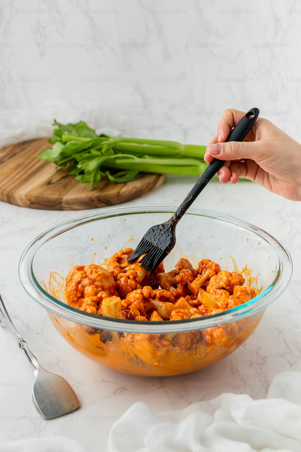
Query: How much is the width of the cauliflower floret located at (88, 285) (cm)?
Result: 4.8 cm
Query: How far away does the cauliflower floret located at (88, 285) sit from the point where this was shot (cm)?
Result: 65.3 cm
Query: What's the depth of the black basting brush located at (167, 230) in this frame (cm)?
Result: 70.6 cm
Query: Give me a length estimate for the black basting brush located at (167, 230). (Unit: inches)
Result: 7.9 in
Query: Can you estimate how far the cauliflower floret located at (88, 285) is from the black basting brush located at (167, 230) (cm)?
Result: 10.7 cm
